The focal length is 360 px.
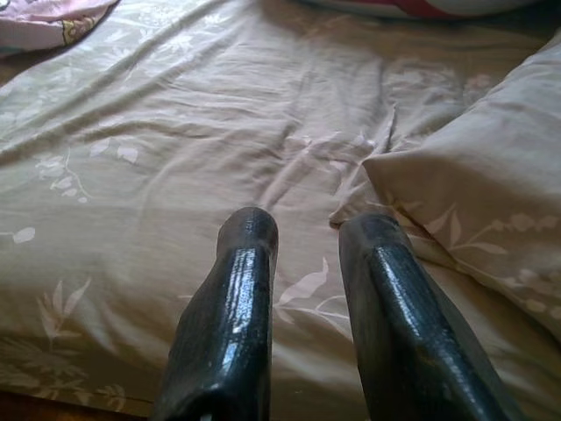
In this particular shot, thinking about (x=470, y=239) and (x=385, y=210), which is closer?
(x=470, y=239)

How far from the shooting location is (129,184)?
37.3 cm

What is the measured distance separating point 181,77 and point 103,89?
4.06 inches

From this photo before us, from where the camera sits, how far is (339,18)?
0.62m

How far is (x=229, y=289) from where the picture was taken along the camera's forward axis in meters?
0.06

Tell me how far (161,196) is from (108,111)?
16.2cm

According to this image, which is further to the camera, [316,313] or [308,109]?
[308,109]

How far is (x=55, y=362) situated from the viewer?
34.5 cm

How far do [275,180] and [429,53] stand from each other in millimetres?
370

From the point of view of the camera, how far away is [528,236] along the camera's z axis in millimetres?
273

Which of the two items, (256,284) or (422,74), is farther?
(422,74)

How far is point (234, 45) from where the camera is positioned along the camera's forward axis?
55.8cm

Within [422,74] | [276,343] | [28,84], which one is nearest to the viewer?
[276,343]

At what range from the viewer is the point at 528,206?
27.3 centimetres

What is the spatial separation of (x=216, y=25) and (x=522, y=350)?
0.60 m

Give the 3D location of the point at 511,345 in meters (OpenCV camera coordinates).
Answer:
(0.181, 0.109, 0.285)

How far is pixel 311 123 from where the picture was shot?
446mm

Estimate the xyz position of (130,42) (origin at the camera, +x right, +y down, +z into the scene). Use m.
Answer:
(-0.240, -0.256, 0.541)

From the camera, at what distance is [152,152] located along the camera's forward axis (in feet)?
1.32

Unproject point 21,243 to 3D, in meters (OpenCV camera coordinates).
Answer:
(-0.245, 0.032, 0.325)

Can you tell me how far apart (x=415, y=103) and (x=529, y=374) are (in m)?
0.35

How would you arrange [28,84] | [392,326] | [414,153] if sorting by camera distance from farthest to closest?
1. [28,84]
2. [414,153]
3. [392,326]

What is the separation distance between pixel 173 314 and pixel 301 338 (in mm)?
110
